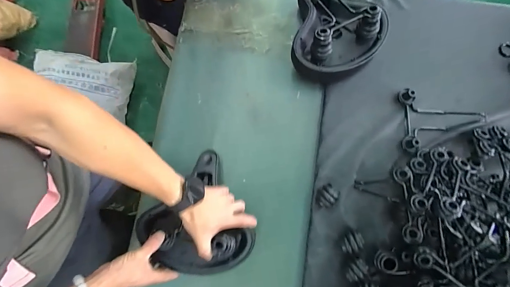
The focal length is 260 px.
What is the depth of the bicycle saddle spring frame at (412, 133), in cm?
62.4
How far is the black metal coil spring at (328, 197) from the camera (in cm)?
58.9
